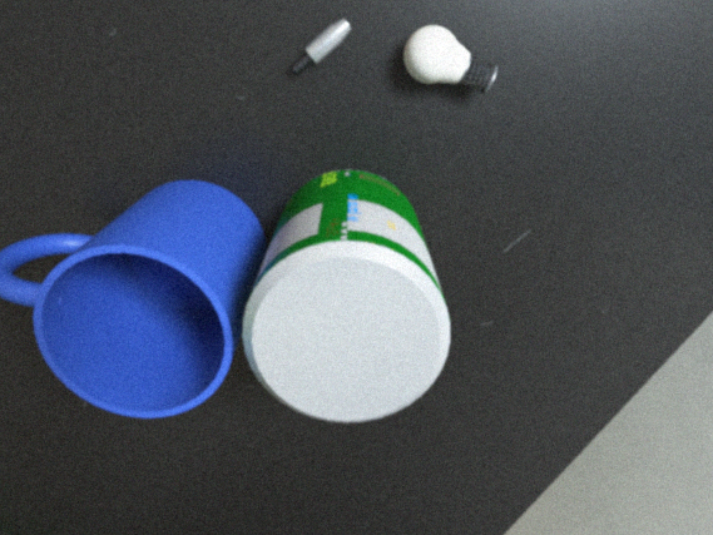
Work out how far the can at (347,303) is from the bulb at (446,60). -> 0.121 m
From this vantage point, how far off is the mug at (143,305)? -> 0.292 m
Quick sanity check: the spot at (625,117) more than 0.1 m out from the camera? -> Yes
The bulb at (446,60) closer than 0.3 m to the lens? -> Yes
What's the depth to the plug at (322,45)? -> 0.252 m
